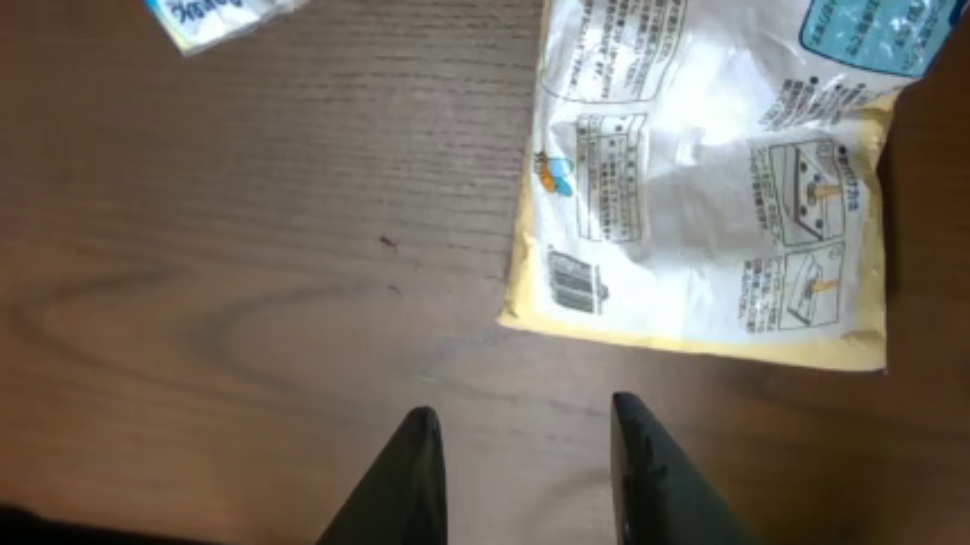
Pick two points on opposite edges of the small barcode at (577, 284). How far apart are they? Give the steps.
True span ≈ 1.8 cm
Edges: (550, 275), (604, 293)
Span in the image = √((604 − 550)² + (293 − 275)²) = 57 px
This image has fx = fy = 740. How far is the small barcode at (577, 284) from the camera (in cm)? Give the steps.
Depth = focal length × true span / span in the image = 740 × 1.8 / 57 = 23.4 cm
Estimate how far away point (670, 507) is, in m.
0.07
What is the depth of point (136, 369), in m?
0.35
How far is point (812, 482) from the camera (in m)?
0.32
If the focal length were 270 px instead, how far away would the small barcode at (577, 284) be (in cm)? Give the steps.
Depth = focal length × true span / span in the image = 270 × 1.8 / 57 = 8.5 cm
